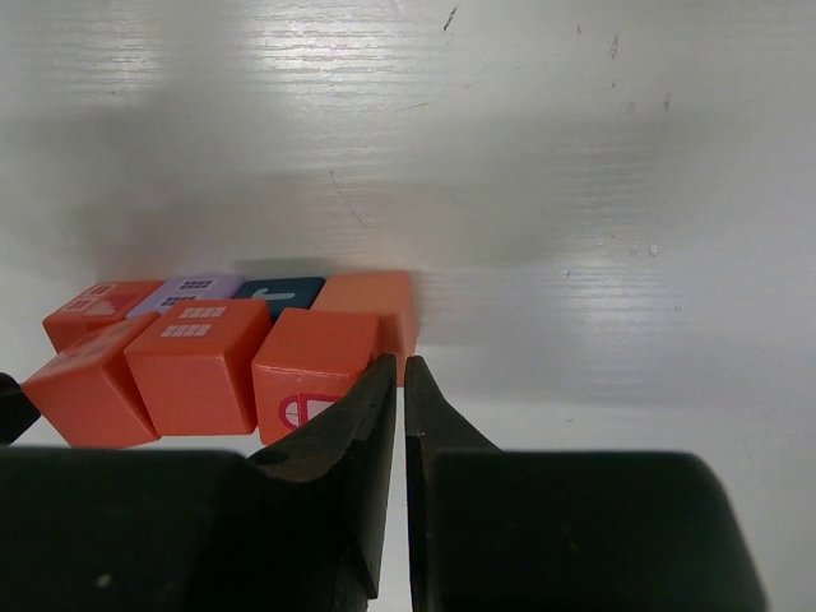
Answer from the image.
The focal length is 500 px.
**Question:** For my lab report, what is the width of the orange block at pixel (x=191, y=362)? Give it in centimetres.
**Answer:** 3.1 cm.

**Question:** closer to camera: the orange block at pixel (x=191, y=362) or the purple block at pixel (x=208, y=286)?
A. the purple block B. the orange block
**Answer:** B

**Question:** Distance of the dark blue block at pixel (x=282, y=293) from the lens?
A. 10.0 cm B. 5.9 cm C. 28.7 cm D. 17.0 cm
**Answer:** D

